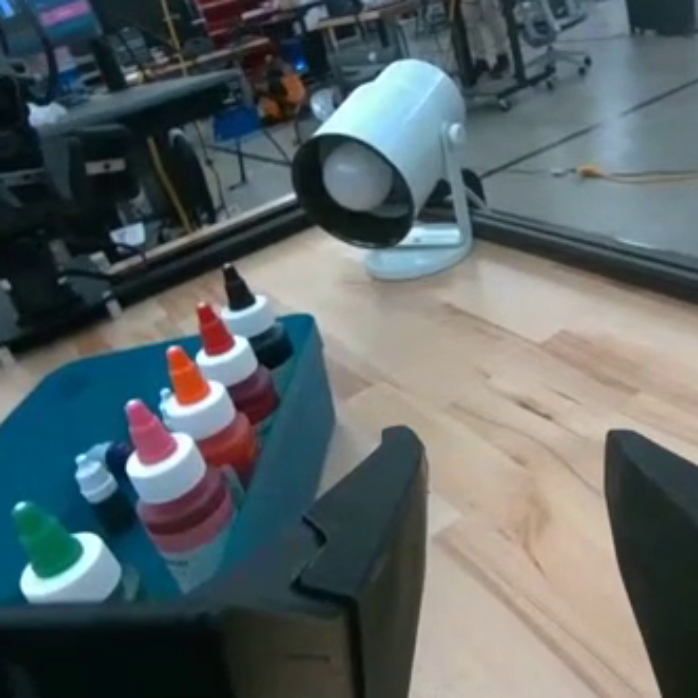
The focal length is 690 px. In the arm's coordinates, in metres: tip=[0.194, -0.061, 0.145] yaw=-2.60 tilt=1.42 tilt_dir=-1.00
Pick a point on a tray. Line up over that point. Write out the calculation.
Tray: at (7, 479)
Where the gripper would land: below the image
Gap right in the image ≈ -0.287 m
Gap up in the image ≈ 0.203 m
Image right, in the arm's axes = (cos(yaw), sin(yaw)) = (cos(-2.60), sin(-2.60)) = (-0.857, -0.516)
Image up, in the arm's axes = (-sin(yaw), cos(yaw)) = (0.516, -0.857)
Move = gap right * image right + gap up * image up = -0.287 * (-0.857, -0.516) + 0.203 * (0.516, -0.857) = (0.351, -0.026) m
Goal = tip + move = (0.194, -0.061) + (0.351, -0.026) = (0.545, -0.087) m
Distance to move = sqrt(0.351^2 + (-0.026)^2) = 0.352 m
Lined up already (within 0.02 m)? 0.352 >= 0.02, so no
